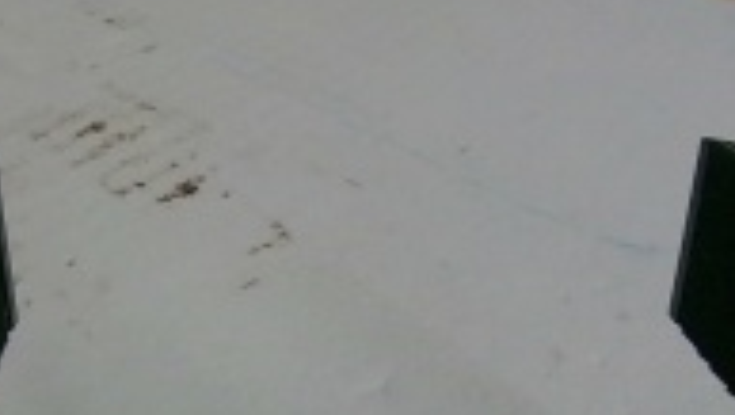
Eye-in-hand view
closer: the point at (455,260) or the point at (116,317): The point at (116,317)
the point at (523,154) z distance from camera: 25.4 cm
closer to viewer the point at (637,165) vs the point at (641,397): The point at (641,397)
